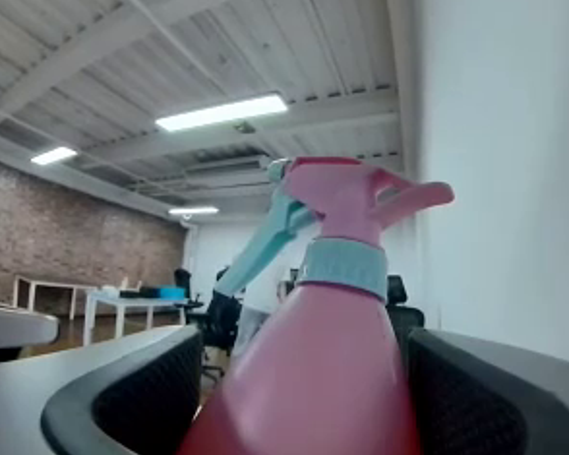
Who's closer to the camera, point <37, 268> or point <78, 111>? -> Point <78, 111>.
Tell me the distance from the viewpoint to point <159, 111>. -> Approx. 15.3 ft.
Point <339, 37> — depth? -> Approx. 9.4 ft.
Give the depth of point <184, 138> relative to the camera. -> Approx. 16.8 ft.
Check which of point <335, 148> and point <254, 24> is farther from the camera. -> Point <335, 148>.
How far is point <254, 24> to point <335, 148>? -> Approx. 11.7 ft.
